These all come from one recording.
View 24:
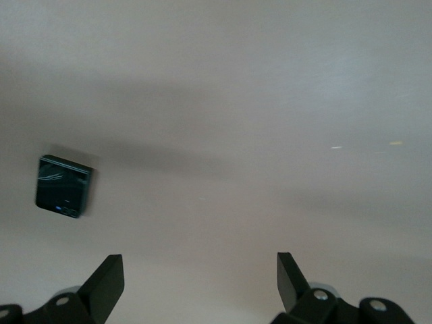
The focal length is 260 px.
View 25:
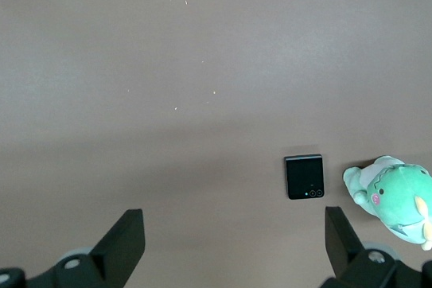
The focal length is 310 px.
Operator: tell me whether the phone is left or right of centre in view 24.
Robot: left
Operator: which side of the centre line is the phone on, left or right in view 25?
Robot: right
